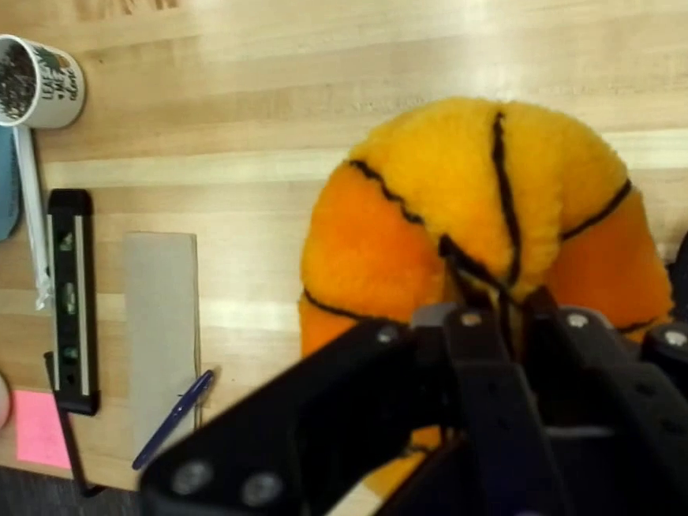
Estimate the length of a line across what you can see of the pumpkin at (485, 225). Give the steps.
Actual size ~ 10.4 cm
Edges: (308, 229), (648, 222)
Size in pixels = sqrt((648 - 308)**2 + (229 - 222)**2) = 340 px
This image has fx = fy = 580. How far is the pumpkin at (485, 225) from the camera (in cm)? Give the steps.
Depth = focal length * actual size / size in pixels = 580 * 10.4 / 340 = 17.7 cm
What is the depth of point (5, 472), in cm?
200.4
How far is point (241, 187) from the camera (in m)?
0.510
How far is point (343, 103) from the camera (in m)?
0.473
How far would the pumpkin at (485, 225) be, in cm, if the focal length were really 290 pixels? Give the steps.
Depth = focal length * actual size / size in pixels = 290 * 10.4 / 340 = 8.9 cm
